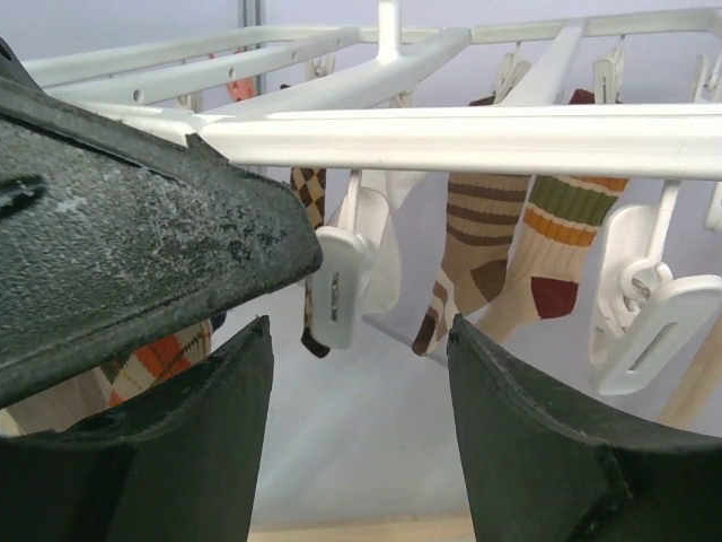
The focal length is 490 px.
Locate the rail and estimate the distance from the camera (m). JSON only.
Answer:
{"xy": [561, 136], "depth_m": 0.118}

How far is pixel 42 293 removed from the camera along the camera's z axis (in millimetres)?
62

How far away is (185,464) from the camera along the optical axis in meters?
0.074

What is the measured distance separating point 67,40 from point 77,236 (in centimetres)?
68.1

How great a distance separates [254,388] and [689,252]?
1.854 ft

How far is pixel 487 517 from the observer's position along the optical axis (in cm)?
10.2

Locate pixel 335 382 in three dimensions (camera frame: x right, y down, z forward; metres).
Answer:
(-0.038, 0.167, 0.734)

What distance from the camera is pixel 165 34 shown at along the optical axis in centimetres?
68.1

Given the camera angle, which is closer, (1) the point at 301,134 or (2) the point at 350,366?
(1) the point at 301,134

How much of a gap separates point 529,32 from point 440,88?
300 mm

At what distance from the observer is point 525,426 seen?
0.079 meters

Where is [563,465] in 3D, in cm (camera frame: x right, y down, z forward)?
(2.7, 2.6, 6.4)

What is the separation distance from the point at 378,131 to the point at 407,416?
613 mm

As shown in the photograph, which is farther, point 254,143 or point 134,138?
point 254,143

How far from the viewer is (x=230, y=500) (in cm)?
9.9

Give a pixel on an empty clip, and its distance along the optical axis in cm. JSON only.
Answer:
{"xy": [342, 282], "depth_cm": 15.4}

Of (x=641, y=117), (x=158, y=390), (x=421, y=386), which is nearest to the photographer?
(x=158, y=390)

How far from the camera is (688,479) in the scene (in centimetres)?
4.4

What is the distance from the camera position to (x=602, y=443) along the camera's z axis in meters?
0.058
